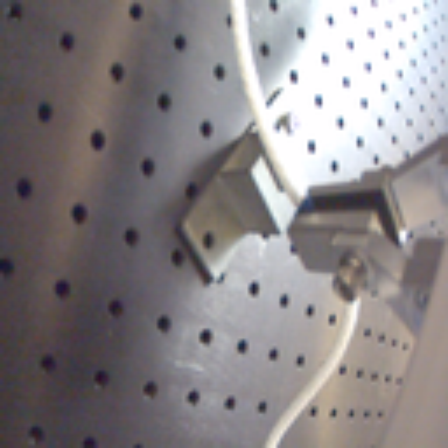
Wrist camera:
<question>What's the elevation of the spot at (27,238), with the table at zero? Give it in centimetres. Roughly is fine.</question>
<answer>Its height is 0 cm.</answer>
